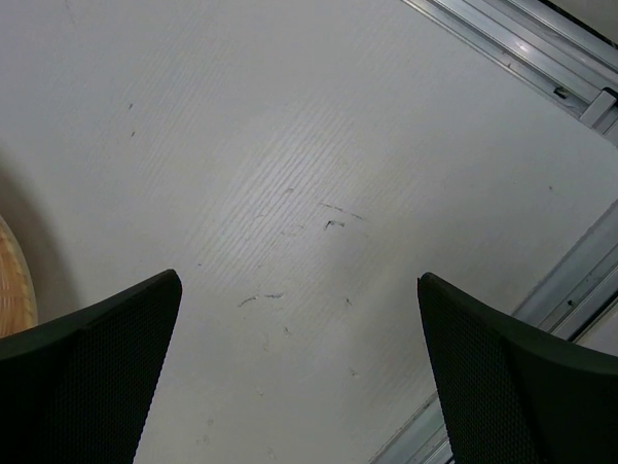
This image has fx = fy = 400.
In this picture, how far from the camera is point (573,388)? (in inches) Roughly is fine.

It's roughly 2 in from the lens.

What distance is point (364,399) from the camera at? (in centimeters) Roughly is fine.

Maybe 28 cm.

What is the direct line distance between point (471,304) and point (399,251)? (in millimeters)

I get 157 mm.

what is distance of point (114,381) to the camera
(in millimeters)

I'd estimate 104 mm.

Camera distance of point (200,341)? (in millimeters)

Close to 307 mm.

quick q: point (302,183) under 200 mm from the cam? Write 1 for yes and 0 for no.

0

